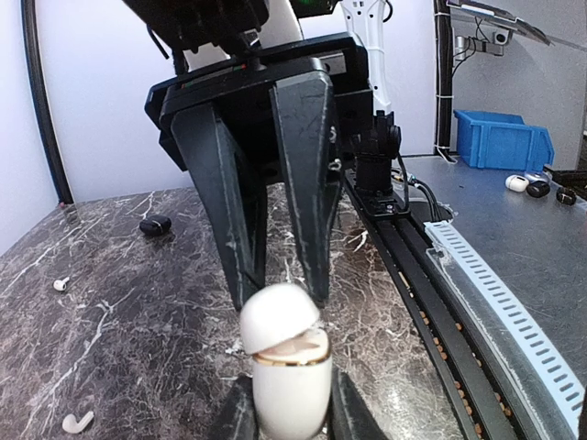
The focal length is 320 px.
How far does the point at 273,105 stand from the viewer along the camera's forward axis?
0.349 ft

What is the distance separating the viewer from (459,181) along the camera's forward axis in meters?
0.56

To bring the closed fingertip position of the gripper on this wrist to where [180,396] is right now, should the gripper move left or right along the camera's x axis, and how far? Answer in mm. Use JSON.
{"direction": "left", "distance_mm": 35}

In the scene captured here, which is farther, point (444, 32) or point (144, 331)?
point (444, 32)

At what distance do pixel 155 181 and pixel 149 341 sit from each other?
1.790 feet

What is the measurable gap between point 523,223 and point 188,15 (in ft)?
1.71

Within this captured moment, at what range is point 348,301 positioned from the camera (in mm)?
313

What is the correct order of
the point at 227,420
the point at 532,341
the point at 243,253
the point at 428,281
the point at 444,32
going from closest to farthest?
the point at 227,420 < the point at 243,253 < the point at 532,341 < the point at 428,281 < the point at 444,32

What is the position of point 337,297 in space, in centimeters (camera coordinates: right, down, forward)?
(5.3, 7.9, 32.0)

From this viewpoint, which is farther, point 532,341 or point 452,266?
point 452,266

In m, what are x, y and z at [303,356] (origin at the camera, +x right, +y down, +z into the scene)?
(0.004, 0.034, 0.074)

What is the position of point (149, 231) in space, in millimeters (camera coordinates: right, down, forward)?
(-219, 16, 474)

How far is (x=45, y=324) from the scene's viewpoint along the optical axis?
0.29 meters

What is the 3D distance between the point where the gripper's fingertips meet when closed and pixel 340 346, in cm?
18.4

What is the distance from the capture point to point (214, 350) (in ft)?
0.88

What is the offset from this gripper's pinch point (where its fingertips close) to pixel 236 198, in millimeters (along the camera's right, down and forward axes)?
(-20, -62, 16)

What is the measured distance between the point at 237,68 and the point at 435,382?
0.26 meters

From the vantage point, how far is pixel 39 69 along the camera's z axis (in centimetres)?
57.2

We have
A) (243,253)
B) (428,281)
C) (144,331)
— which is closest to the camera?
(243,253)

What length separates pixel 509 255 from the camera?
33.7 centimetres

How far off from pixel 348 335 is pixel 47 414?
0.966ft

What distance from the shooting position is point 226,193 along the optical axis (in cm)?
10.5

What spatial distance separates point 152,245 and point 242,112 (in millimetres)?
392

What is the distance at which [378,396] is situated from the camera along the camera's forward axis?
0.21m

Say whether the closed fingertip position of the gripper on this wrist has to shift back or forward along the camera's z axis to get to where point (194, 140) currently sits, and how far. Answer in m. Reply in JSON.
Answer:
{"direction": "forward", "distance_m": 0.018}

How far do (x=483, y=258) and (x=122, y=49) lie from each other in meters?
0.81

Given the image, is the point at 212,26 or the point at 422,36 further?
the point at 422,36
